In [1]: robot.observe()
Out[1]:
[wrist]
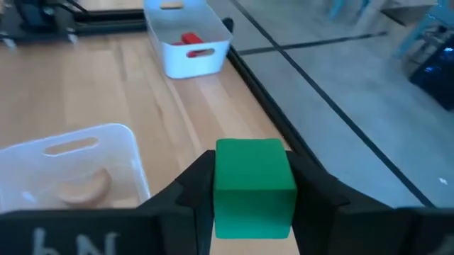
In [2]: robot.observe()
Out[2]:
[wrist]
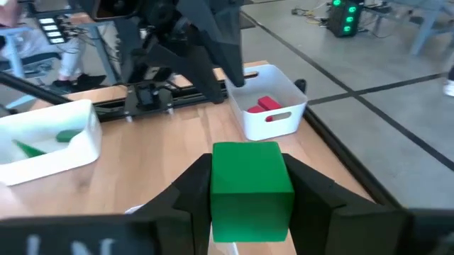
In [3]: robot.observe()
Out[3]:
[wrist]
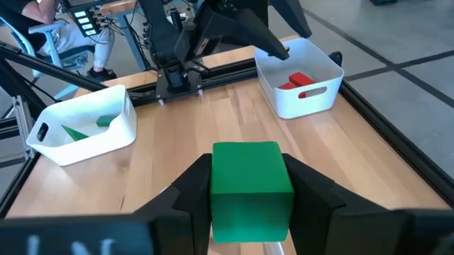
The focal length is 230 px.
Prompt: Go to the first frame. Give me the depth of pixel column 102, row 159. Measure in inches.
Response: approx. 12.4 in

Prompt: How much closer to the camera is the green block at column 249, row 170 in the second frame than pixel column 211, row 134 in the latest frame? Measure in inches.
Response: 16.0 in

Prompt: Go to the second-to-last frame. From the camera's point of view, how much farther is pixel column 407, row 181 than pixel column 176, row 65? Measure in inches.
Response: approx. 42.2 in

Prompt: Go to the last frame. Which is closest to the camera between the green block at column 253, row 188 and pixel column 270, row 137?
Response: the green block at column 253, row 188

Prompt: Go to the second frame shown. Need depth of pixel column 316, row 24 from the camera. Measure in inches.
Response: approx. 135.0 in

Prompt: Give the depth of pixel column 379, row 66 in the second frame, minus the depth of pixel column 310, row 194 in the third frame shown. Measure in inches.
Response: 89.3 in

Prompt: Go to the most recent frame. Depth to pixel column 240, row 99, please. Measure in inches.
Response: approx. 22.4 in

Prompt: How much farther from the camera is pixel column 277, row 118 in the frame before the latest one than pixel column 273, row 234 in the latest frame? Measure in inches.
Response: 15.7 in

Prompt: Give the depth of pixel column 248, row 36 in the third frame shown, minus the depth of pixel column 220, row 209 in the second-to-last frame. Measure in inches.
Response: 5.2 in

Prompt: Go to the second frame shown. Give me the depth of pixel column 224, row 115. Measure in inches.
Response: approx. 23.2 in

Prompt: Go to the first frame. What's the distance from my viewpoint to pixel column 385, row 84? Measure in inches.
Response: approx. 80.6 in

